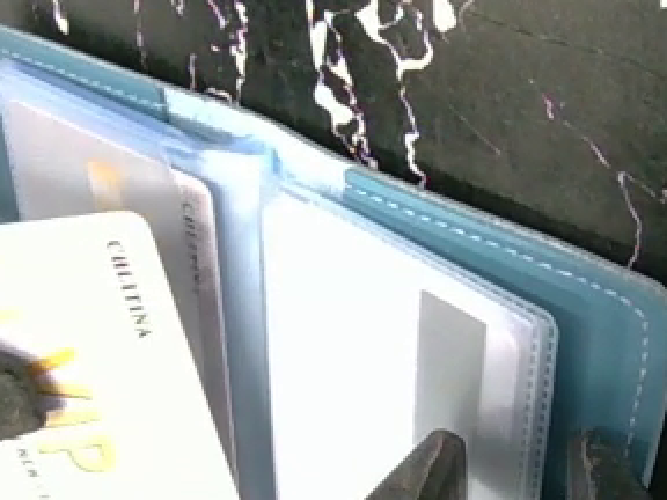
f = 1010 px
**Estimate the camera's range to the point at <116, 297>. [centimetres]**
~17.3 centimetres.

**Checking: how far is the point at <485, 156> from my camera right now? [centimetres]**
~14.7 centimetres.

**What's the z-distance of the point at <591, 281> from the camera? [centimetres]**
~13.5 centimetres.

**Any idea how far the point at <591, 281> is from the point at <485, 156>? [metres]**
~0.025 metres.

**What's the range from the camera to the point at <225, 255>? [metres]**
~0.178 metres.

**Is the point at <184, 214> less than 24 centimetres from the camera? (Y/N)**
Y.

